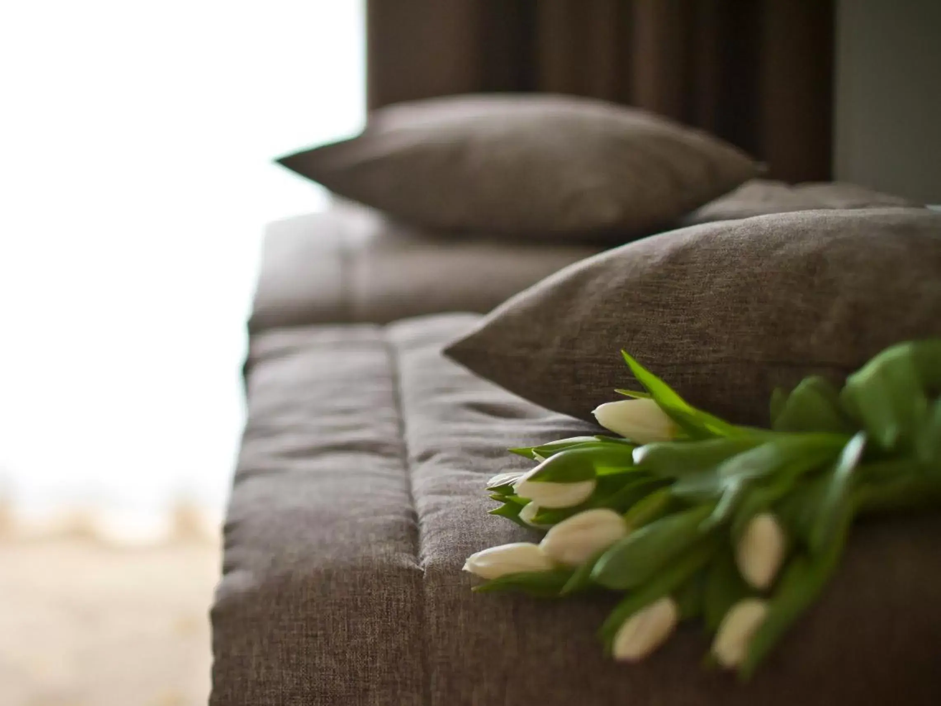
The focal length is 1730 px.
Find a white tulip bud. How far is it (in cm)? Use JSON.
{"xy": [508, 560], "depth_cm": 94.2}
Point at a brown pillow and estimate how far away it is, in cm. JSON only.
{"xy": [527, 165], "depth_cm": 177.4}
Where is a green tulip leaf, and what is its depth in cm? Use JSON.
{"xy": [690, 455], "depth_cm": 91.7}
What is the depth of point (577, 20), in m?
2.347
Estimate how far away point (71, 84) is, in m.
2.527
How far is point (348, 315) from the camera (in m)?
1.670
